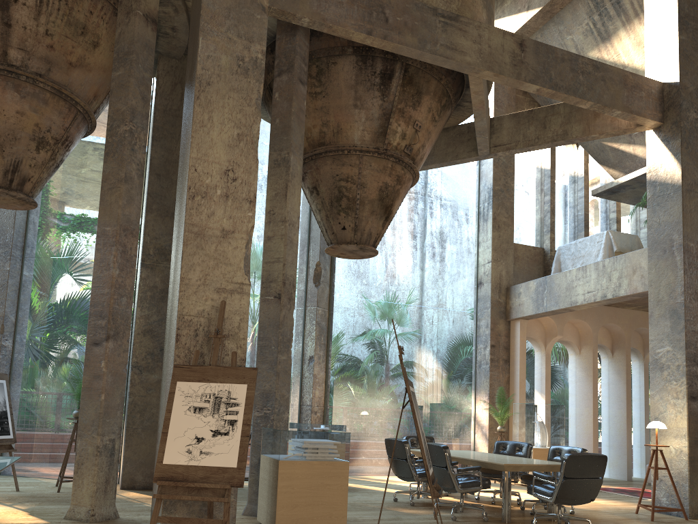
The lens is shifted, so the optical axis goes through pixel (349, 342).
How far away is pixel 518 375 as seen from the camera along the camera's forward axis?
1241cm

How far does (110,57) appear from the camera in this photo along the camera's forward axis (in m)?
7.56

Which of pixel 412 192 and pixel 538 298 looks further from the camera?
pixel 412 192

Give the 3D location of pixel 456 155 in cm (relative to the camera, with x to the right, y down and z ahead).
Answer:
(189, -329, 1053)

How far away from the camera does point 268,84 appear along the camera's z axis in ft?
29.0

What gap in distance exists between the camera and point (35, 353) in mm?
35277

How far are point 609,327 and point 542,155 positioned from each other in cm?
426

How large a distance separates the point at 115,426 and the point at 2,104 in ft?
12.9

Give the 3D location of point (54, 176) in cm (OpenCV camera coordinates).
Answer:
(-2138, -1208, 4345)

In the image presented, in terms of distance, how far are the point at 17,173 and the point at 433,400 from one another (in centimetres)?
4512

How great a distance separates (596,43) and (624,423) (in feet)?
26.1

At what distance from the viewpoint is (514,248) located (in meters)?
13.2

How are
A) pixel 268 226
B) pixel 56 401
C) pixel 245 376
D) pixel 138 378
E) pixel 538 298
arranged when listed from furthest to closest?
pixel 56 401, pixel 538 298, pixel 138 378, pixel 268 226, pixel 245 376

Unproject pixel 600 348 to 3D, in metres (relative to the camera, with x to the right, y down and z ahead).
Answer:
(21.28, 0.50, 50.75)

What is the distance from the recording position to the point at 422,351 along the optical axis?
55.0 meters

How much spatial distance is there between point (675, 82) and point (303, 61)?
553 cm

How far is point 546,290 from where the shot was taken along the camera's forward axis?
1166cm

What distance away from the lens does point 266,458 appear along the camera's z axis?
622 centimetres

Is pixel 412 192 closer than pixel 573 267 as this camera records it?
No

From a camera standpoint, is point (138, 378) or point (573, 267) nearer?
point (138, 378)

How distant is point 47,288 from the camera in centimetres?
3692

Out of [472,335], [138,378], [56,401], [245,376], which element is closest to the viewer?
[245,376]

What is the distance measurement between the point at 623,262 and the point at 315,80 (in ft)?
18.9
